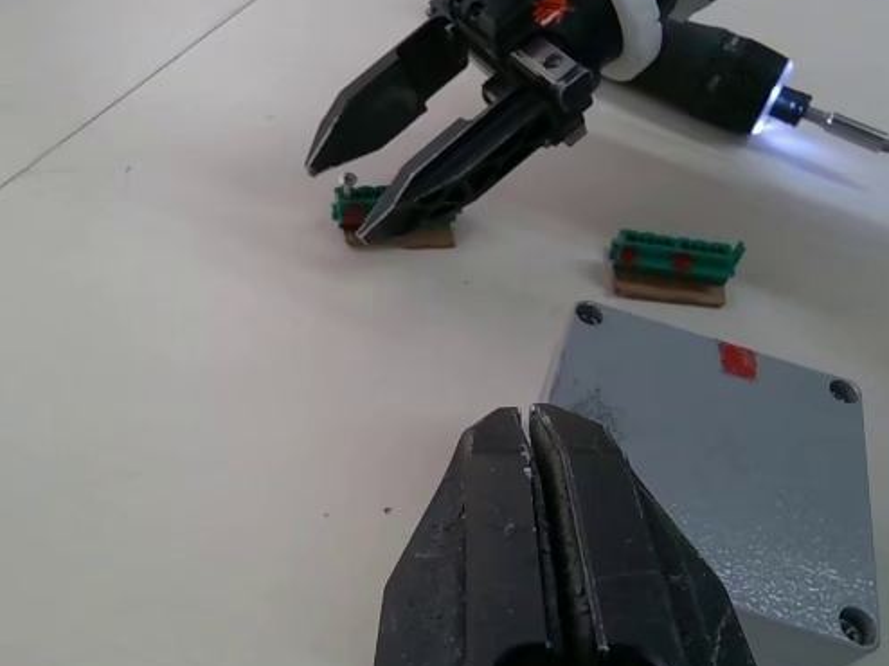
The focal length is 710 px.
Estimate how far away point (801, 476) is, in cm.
16.1
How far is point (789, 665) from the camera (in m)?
0.152
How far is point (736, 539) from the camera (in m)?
0.150
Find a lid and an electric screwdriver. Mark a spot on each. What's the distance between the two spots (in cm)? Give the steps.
Lid: pixel (731, 429), depth ≈ 16.7 cm
Electric screwdriver: pixel (738, 87), depth ≈ 31.9 cm
Difference in the image plane ≈ 15.5 cm
Depth difference = 31.9 - 16.7 = 15.2 cm
Distance = √(difference in the image plane² + depth difference²) = √(15.5² + 15.2²) = 21.7 cm
